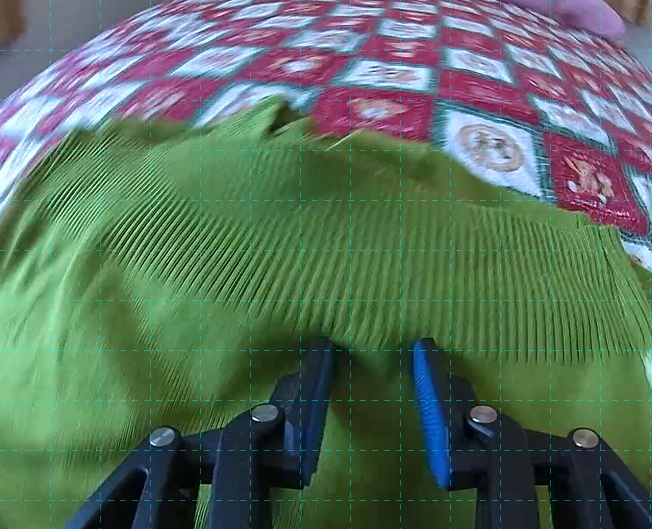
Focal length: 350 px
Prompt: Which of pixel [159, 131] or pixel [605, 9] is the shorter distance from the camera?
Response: Pixel [159, 131] is nearer.

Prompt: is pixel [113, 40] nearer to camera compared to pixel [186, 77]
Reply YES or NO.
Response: NO

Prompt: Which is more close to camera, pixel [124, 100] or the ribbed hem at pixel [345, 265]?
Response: The ribbed hem at pixel [345, 265].

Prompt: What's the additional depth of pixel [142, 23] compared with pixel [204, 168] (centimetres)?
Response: The gap is 39.0 centimeters.

